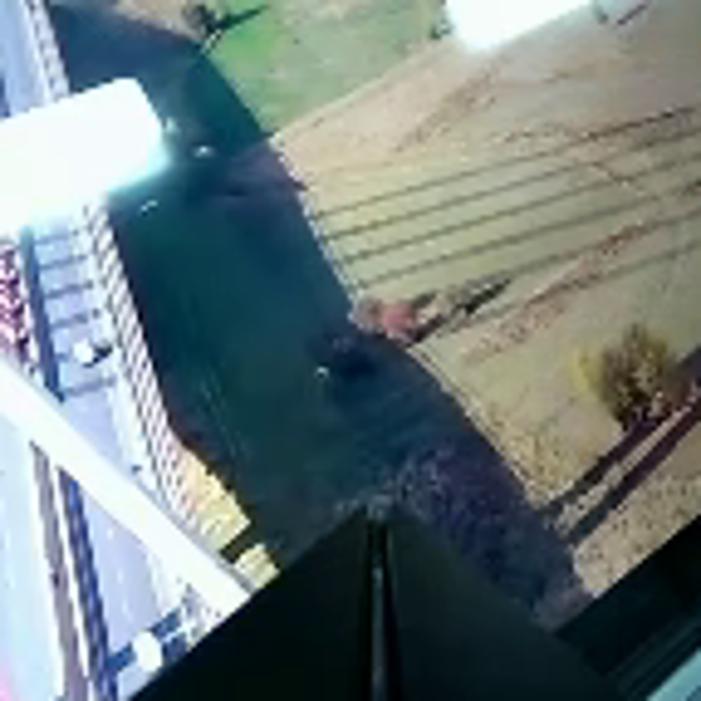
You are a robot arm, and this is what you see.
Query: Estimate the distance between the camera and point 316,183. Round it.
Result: 0.63 m
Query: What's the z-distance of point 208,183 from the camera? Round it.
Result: 0.60 m
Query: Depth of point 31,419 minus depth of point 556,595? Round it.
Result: -0.10 m
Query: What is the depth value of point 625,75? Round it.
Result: 0.76 m
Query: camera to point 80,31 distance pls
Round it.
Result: 0.60 m
